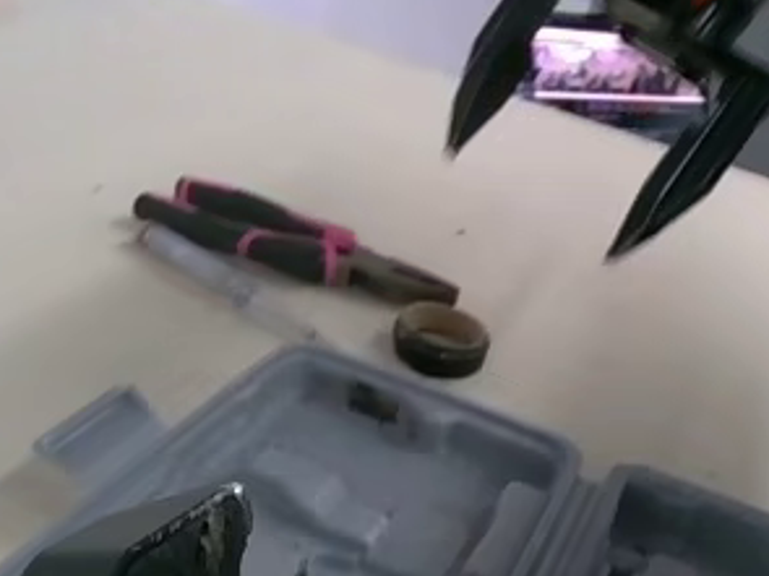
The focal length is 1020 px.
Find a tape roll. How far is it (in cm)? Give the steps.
Location: (439, 340)
Edge pixels: (394, 340), (488, 340)
Apparent size = 488 − 394 = 94 px
Real size ≈ 3.8 cm
Depth = focal length × real size ÷ apparent size = 1020 × 3.8 ÷ 94 = 41.2 cm
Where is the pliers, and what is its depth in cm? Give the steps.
Location: (225, 217)
Edge pixels: (146, 193), (457, 297)
Apparent size = √((457 − 146)² + (297 − 193)²) = 328 px
Real size ≈ 15.0 cm
Depth = focal length × real size ÷ apparent size = 1020 × 15.0 ÷ 328 = 46.6 cm
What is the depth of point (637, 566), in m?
0.31
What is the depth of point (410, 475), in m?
0.33
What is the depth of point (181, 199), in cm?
47.5
